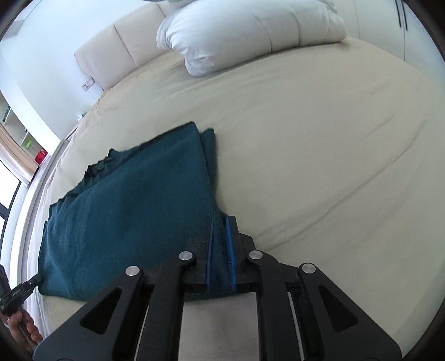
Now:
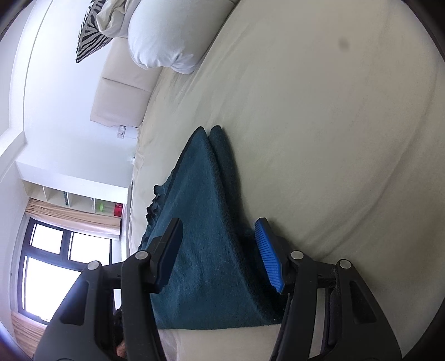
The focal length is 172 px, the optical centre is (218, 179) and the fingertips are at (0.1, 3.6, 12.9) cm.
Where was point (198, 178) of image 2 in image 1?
[174, 159]
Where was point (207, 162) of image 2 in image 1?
[192, 150]
